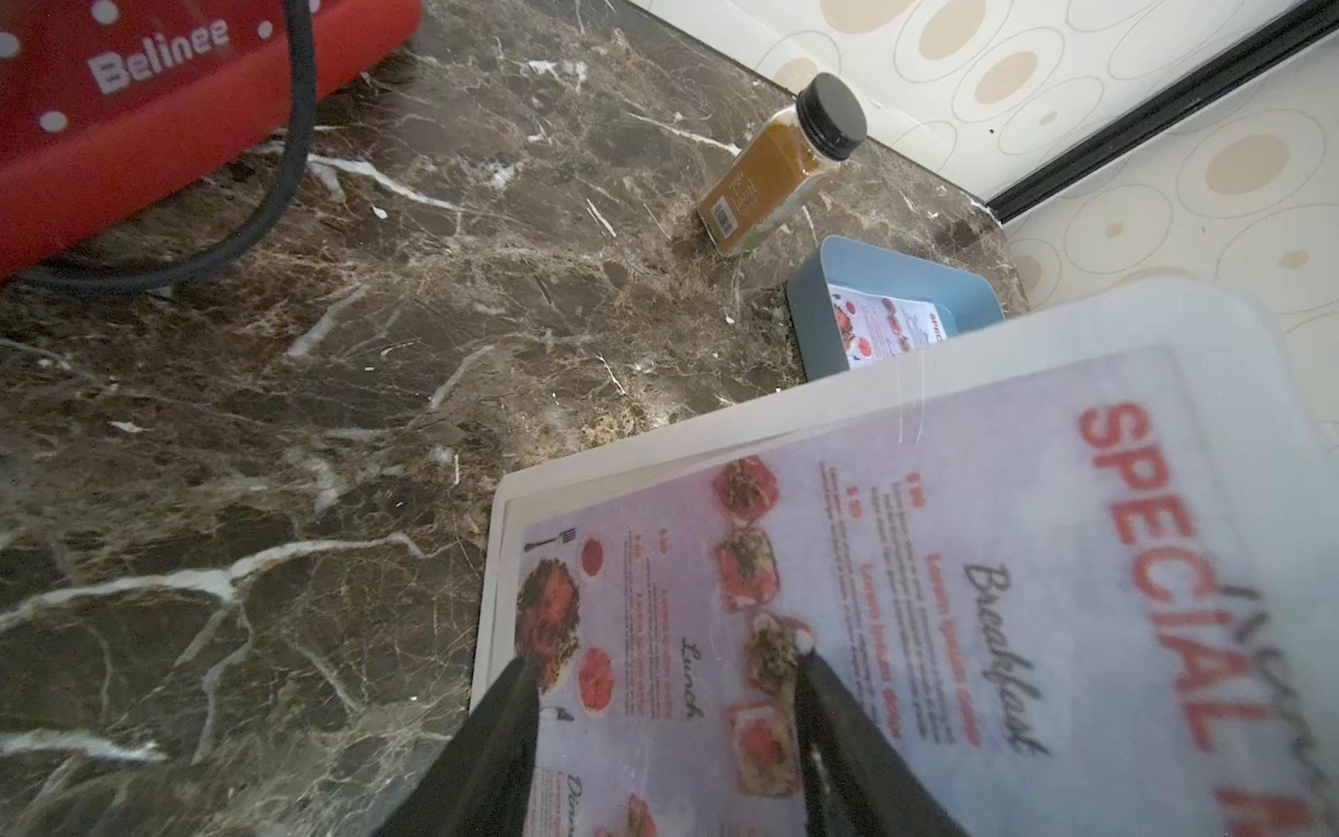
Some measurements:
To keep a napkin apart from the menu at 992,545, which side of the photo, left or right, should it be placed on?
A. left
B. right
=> A
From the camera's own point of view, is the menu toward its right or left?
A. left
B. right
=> B
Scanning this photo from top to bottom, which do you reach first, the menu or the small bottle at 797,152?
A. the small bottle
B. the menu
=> A
